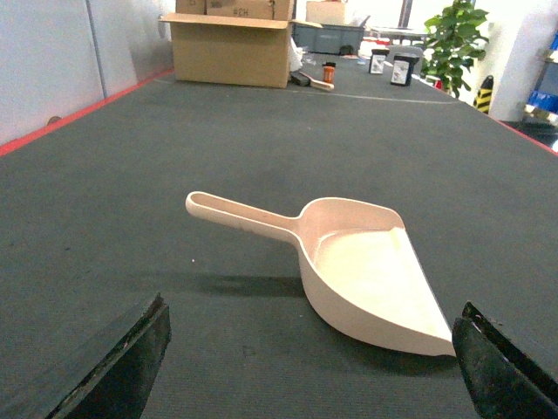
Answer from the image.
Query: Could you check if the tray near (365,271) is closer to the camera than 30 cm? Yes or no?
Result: No.
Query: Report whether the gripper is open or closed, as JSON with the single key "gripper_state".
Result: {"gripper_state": "open"}
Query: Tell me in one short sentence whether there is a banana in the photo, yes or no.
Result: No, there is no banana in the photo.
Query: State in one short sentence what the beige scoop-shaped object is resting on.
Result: The beige scoop-shaped object is resting on the dark table surface.
